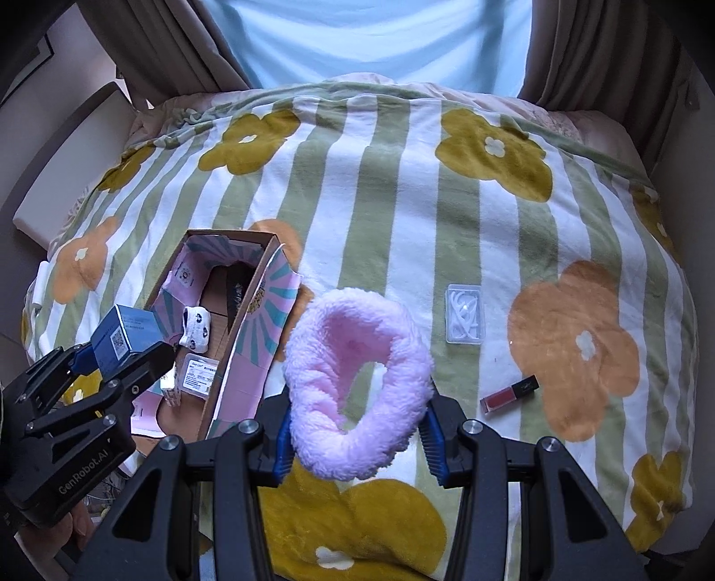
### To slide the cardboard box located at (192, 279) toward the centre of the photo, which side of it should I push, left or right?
Left.

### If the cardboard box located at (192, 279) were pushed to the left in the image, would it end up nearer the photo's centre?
No.

